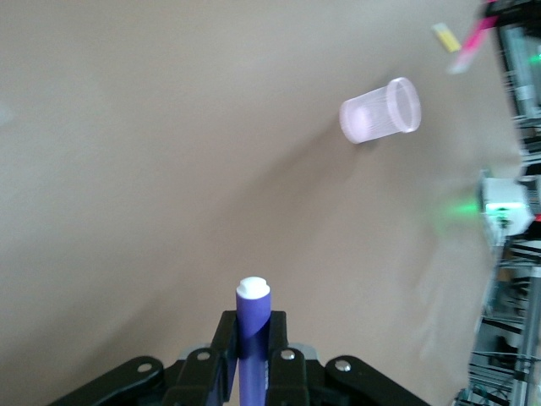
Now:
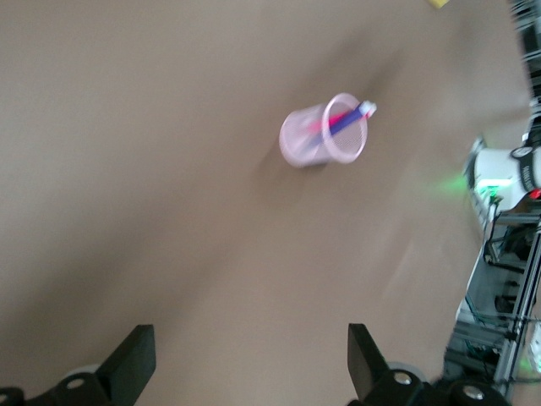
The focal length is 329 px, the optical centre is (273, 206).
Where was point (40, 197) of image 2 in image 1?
[171, 101]
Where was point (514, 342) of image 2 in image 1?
[523, 382]
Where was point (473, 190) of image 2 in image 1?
[483, 214]
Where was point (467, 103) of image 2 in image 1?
[474, 136]
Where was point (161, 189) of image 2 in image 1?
[255, 125]
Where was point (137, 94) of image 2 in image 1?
[245, 45]
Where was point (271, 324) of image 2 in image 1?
[331, 278]
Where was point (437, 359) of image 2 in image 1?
[462, 368]
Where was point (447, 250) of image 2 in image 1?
[465, 261]
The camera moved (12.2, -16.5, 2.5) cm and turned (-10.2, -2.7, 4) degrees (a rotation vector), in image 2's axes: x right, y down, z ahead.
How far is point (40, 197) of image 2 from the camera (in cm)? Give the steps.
Same point in image 1: (171, 101)
Lens distortion: small
Without the rotation = (171, 101) rotated by (10.2, 2.7, -4) degrees = (171, 42)
Disparity in y = 42 − 197 = -155 px
Pixels from centre = 42 − 206 = -164 px
Depth = (focal length × move down − pixels from centre × move ahead) ÷ disparity = (329 × (-16.5) − (-164) × 2.5) ÷ (-155) = (-5428.5 − (-410)) ÷ (-155) = -5018.5 ÷ (-155) = 32.4 cm
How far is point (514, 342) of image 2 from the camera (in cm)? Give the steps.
Same point in image 1: (523, 382)
Lens distortion: small
Without the rotation = (523, 382) rotated by (10.2, 2.7, -4) degrees = (539, 300)
Disparity in y = 300 − 342 = -42 px
Pixels from centre = 300 − 206 = 94 px
Depth = (focal length × move down − pixels from centre × move ahead) ÷ disparity = (329 × (-16.5) − 94 × 2.5) ÷ (-42) = (-5428.5 − 235) ÷ (-42) = -5663.5 ÷ (-42) = 134.8 cm
